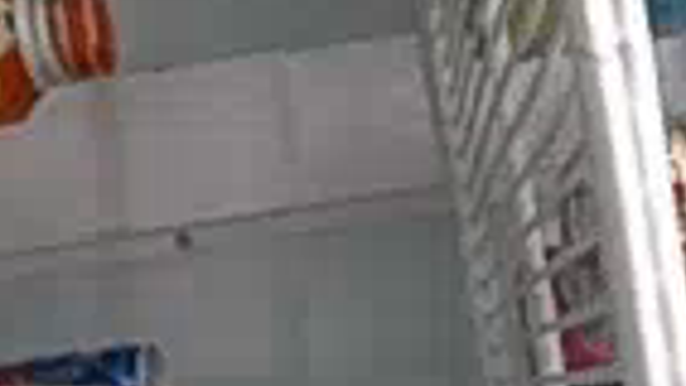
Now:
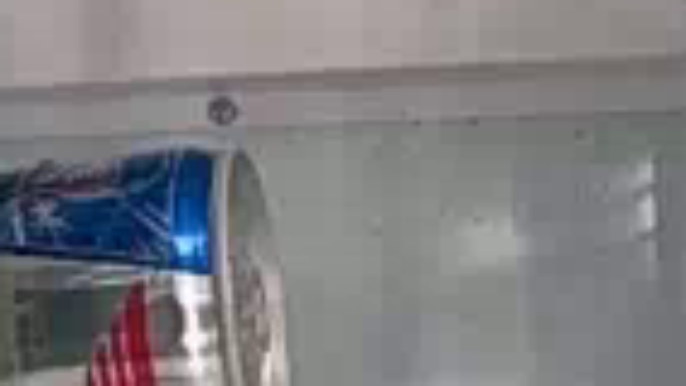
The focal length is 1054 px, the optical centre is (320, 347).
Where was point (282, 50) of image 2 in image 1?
[211, 206]
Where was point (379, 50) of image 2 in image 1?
[264, 200]
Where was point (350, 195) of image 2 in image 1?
[257, 282]
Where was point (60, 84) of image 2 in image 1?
[89, 237]
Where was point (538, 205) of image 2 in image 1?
[362, 276]
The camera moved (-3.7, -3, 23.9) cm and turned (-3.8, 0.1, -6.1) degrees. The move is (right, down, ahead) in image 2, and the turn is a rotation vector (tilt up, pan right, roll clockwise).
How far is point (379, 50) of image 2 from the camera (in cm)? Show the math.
Match in image 1: (264, 200)
Lens distortion: small
With the camera's turn undone = (264, 200) rotated by (3.8, -0.1, 6.1) degrees = (281, 123)
Shift in x = 281 - 379 = -98 px
Pixels from centre = 281 - 320 = -39 px
Depth = (focal length · move right - pixels from centre · move ahead) / shift = (1054 · (-3.7) - (-39) · 23.9) / (-98) = (-3899.8 - (-932.1)) / (-98) = -2967.7 / (-98) = 30.3 cm
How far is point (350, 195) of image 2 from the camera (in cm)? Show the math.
Match in image 1: (257, 282)
Lens distortion: small
With the camera's turn undone = (257, 282) rotated by (3.8, -0.1, 6.1) degrees = (266, 205)
Shift in x = 266 - 350 = -84 px
Pixels from centre = 266 - 320 = -54 px
Depth = (focal length · move right - pixels from centre · move ahead) / shift = (1054 · (-3.7) - (-54) · 23.9) / (-84) = (-3899.8 - (-1290.6)) / (-84) = -2609.2 / (-84) = 31.1 cm
